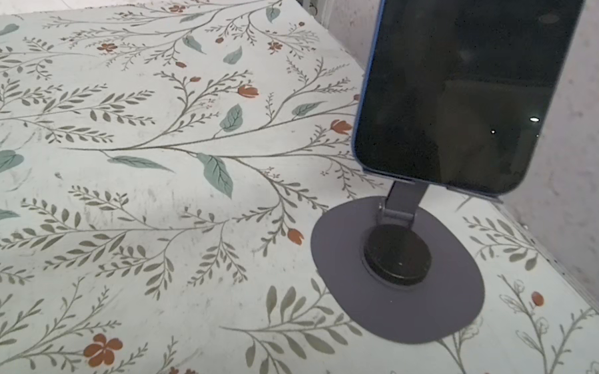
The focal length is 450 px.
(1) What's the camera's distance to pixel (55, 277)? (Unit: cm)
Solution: 20.3
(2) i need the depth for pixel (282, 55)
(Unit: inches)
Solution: 14.8
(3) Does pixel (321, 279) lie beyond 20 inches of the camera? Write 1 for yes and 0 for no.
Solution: 0
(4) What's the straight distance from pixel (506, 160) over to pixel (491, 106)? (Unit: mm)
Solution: 23
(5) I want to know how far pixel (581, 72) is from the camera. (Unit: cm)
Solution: 29.1
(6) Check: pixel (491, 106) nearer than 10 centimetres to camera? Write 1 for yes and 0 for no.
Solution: 0
